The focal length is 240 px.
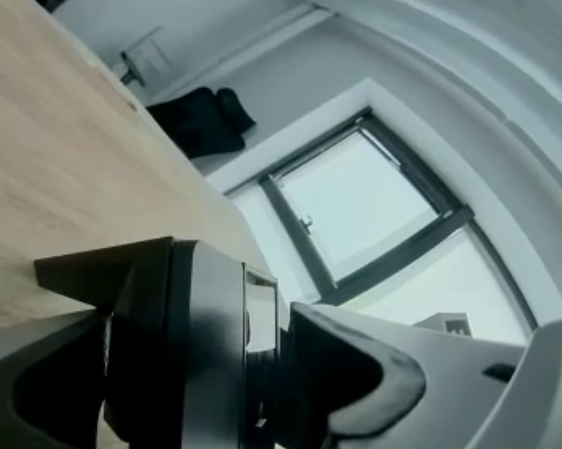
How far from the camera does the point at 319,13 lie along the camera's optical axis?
1.52 m

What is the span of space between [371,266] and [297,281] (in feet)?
1.37

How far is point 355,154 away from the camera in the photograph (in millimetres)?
1693

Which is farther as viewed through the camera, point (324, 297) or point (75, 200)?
point (324, 297)

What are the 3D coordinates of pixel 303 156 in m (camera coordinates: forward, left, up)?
(1.735, -0.171, 0.472)

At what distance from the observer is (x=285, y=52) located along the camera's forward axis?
173.9 centimetres

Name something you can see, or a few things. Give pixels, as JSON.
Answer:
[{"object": "telephone", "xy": [196, 407]}]

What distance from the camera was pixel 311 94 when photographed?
1.53 m

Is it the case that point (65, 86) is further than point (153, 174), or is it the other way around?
point (153, 174)

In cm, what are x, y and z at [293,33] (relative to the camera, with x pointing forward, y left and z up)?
(155.7, -18.7, 139.6)

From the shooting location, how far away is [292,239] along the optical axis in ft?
5.12

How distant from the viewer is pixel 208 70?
153.2cm

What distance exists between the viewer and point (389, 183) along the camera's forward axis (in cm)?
157.4

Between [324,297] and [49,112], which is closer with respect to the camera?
[49,112]

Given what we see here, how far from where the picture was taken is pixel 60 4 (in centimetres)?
63.5

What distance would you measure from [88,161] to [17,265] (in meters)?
0.13

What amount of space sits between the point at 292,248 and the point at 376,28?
4.836 ft

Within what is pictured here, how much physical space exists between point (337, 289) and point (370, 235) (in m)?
0.37
